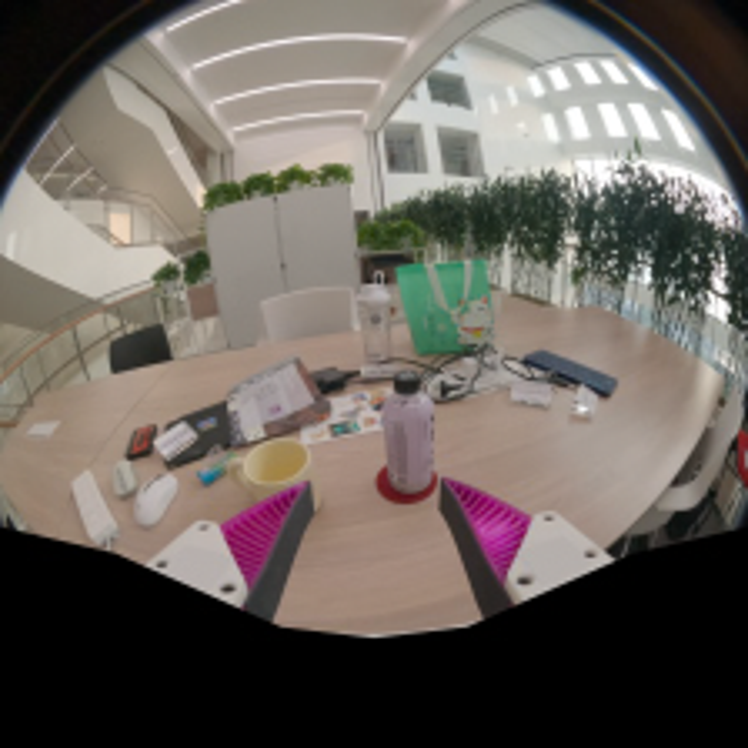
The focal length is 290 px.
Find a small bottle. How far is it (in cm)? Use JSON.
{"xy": [409, 412], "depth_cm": 33.4}
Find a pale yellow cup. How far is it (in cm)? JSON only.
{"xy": [275, 465], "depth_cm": 38.8}
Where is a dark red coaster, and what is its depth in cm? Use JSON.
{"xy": [382, 485], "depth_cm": 40.3}
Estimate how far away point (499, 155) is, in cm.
485.7
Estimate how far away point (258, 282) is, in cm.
274.8
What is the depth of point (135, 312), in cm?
332.7
